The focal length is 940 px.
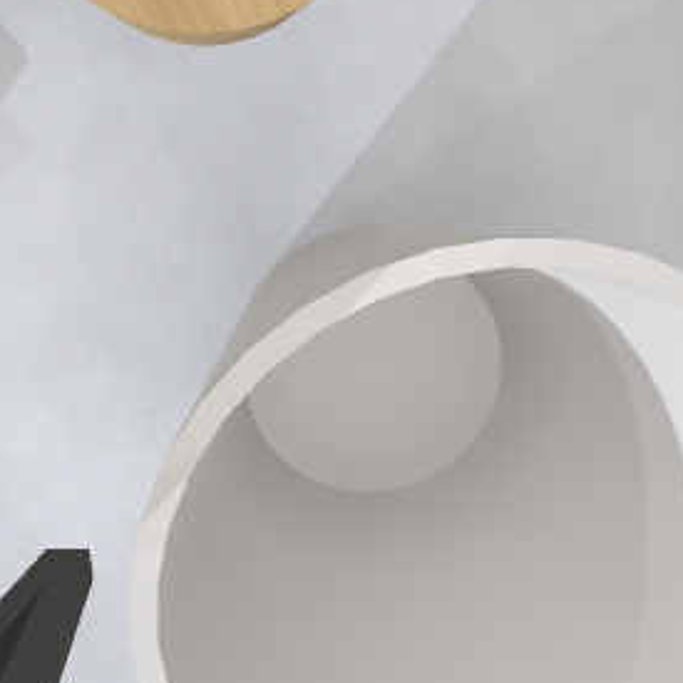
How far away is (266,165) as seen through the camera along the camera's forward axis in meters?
0.179

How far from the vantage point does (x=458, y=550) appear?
0.174 metres

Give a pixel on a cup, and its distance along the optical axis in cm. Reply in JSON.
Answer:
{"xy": [478, 557], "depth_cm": 17.0}

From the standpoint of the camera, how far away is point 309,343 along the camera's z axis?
0.185m

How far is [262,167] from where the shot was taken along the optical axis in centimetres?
17.9

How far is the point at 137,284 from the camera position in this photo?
0.596ft

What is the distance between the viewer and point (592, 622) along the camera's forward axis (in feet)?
0.471

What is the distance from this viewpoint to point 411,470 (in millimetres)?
195
